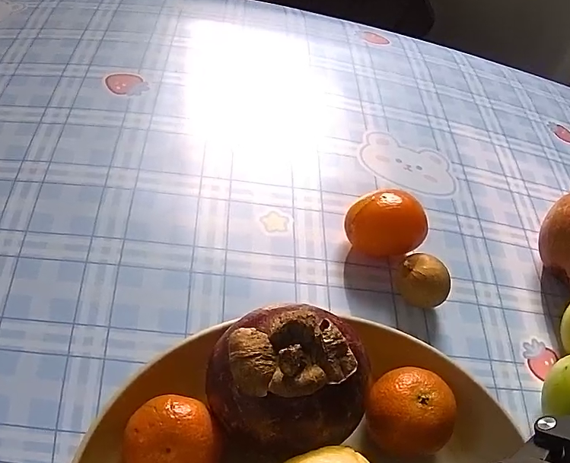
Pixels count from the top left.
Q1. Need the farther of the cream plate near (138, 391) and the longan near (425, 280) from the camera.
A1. longan

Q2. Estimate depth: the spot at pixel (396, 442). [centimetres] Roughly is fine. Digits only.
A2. 20

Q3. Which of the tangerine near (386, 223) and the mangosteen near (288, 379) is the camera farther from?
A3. tangerine

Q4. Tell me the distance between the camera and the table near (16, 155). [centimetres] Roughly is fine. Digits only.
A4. 29

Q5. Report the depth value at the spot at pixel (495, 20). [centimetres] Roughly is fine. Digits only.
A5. 118

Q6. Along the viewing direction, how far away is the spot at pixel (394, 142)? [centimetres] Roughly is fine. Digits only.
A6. 37

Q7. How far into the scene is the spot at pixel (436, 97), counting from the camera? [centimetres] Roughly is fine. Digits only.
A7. 42

